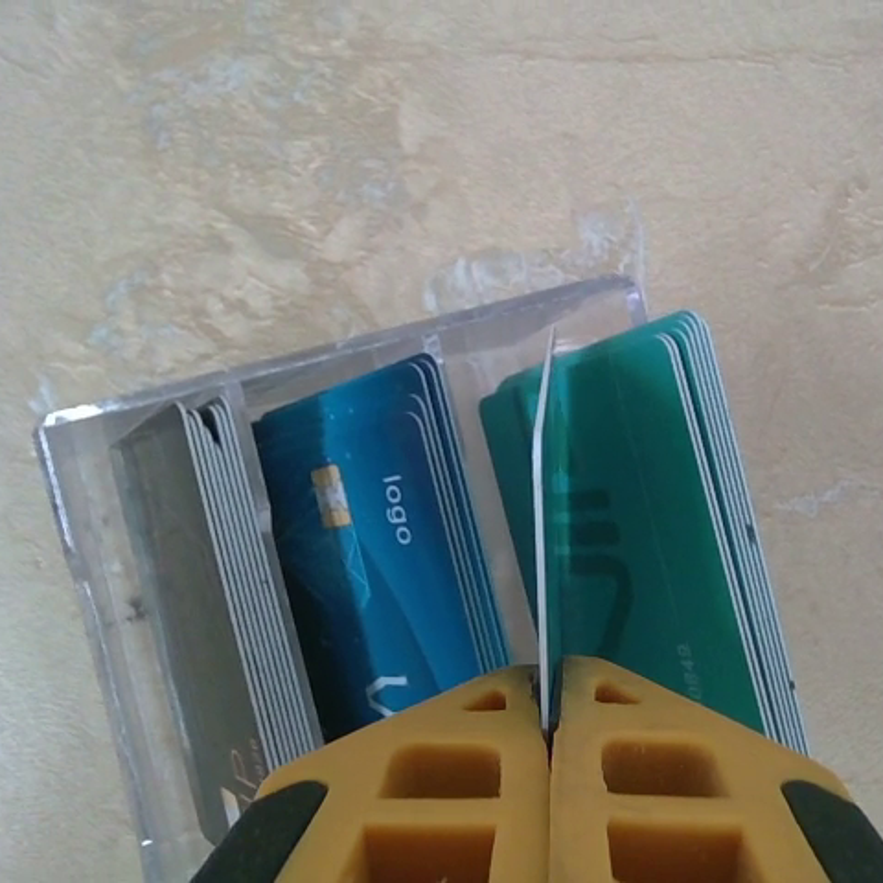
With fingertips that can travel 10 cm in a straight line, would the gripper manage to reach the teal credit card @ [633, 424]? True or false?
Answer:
true
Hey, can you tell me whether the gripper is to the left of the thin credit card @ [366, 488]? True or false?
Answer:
false
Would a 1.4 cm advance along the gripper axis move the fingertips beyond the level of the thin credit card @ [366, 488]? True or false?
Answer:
false
